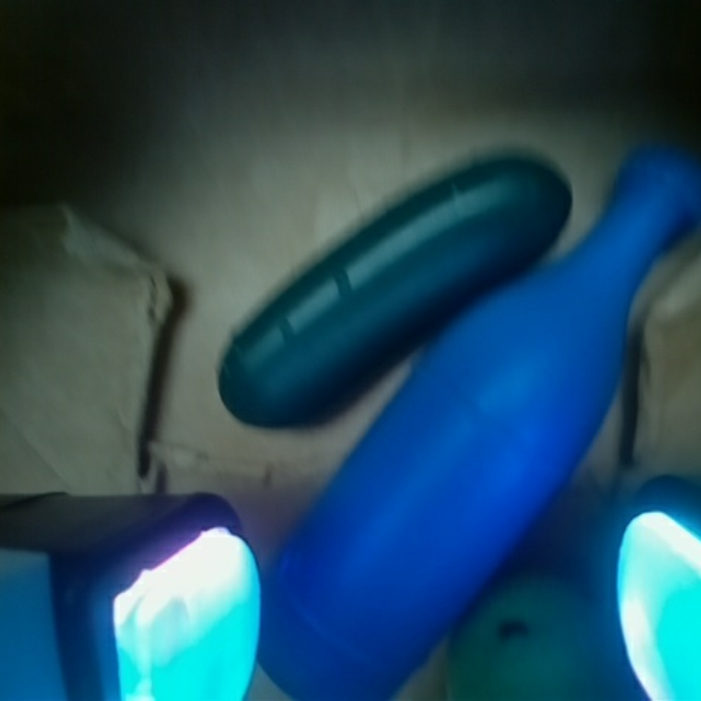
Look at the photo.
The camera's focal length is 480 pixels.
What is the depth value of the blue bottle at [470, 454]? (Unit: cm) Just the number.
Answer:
7.4
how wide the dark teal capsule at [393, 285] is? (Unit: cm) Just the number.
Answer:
2.2
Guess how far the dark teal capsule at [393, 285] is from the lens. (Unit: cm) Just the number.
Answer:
8.1
